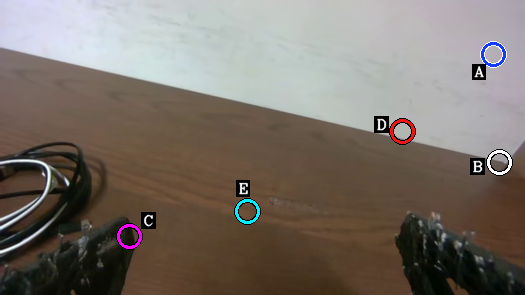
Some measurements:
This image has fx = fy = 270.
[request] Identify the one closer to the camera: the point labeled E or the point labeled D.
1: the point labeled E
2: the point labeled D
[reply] 1
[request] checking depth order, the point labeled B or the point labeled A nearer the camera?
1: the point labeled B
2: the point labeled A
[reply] 2
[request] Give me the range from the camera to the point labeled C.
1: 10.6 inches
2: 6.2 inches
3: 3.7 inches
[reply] 3
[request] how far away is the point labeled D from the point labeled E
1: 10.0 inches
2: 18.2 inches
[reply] 2
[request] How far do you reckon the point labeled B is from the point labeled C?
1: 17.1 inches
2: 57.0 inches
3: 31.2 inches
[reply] 3
